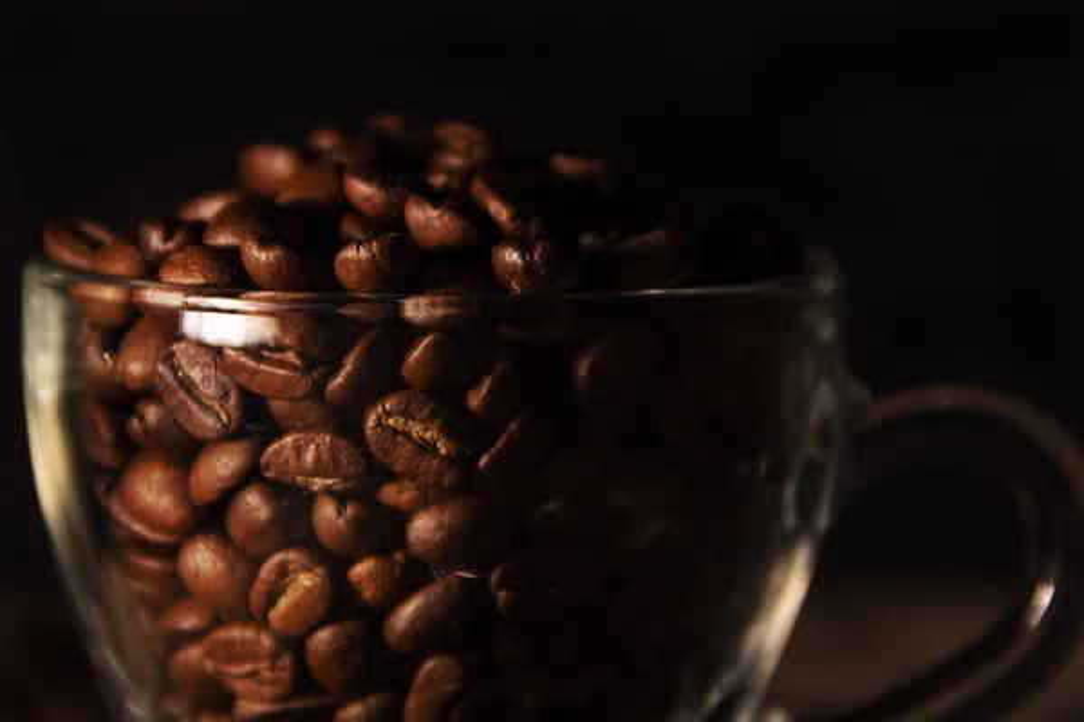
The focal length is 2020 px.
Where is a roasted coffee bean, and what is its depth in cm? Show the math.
Pixel: (317, 461)
Edge pixels: (261, 457), (371, 464)
Span in pixels = sqrt((371 - 261)^2 + (464 - 457)^2) = 110 px
Physical span: about 1.1 cm
Distance = focal length * physical span / span in pixels = 2020 * 1.1 / 110 = 20.2 cm
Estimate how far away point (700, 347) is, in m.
0.21
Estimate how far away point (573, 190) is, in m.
0.22
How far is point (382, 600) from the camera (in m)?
0.20
